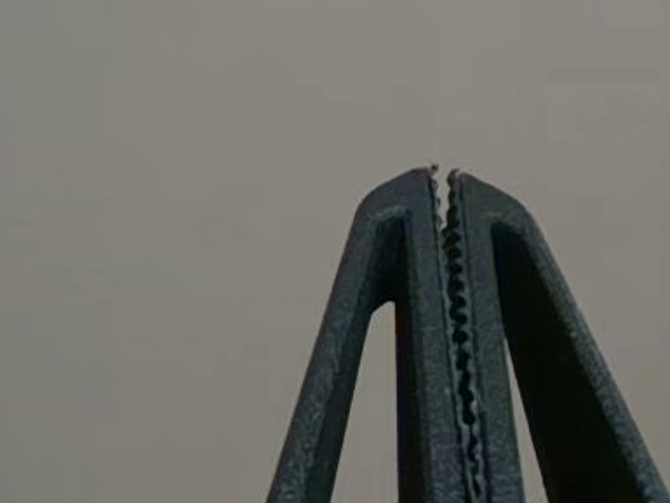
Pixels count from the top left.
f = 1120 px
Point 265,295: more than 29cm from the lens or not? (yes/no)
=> yes
